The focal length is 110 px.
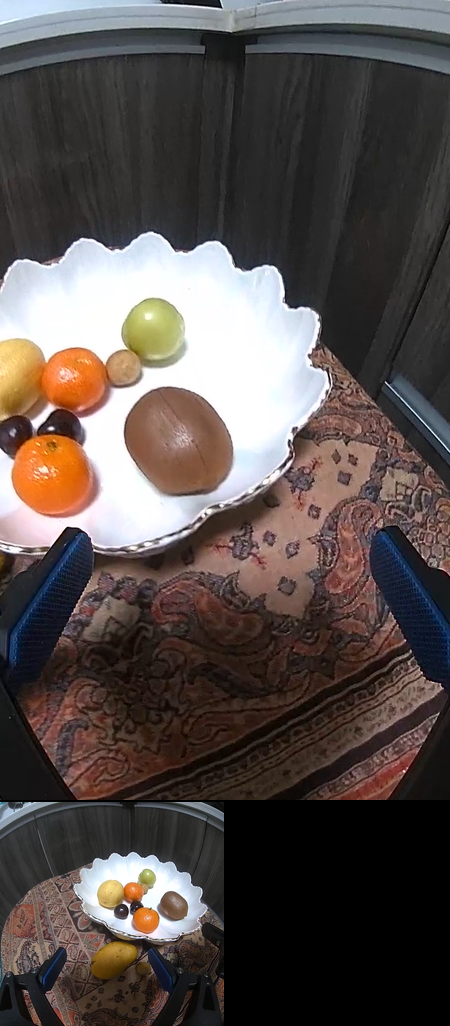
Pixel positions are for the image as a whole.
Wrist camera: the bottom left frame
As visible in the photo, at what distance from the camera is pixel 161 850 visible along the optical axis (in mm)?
375

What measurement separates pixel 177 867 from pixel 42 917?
1.686 ft

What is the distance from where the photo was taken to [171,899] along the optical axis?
0.591ft

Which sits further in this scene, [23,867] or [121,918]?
[23,867]

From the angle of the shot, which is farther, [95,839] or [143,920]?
[95,839]

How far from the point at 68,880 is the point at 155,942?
1.026ft

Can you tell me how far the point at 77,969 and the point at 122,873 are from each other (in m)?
0.266

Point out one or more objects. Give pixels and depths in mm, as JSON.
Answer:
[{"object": "white scalloped bowl", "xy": [91, 898], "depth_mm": 210}, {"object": "lemon", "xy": [110, 893], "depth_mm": 192}, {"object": "green plum", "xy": [147, 877], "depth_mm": 241}, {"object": "yellow mango", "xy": [114, 960], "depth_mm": 137}, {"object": "small brown round fruit", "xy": [143, 968], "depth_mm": 140}, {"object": "small round table", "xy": [27, 923], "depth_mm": 213}]

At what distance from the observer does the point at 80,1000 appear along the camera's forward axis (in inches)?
4.70

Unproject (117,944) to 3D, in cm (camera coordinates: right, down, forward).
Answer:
(0.9, 4.6, 15.5)

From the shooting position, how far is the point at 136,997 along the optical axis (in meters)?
0.123

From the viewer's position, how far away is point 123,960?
5.53 inches

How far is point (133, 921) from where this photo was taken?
0.592ft

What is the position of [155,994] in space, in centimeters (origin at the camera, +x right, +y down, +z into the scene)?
(7.2, 12.7, 12.3)

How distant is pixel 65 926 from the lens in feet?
0.684

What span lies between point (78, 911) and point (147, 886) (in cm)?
17.8

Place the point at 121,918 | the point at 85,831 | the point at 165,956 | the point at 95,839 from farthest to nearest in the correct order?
the point at 95,839 → the point at 85,831 → the point at 121,918 → the point at 165,956

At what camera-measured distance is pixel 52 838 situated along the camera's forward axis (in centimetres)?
29.0
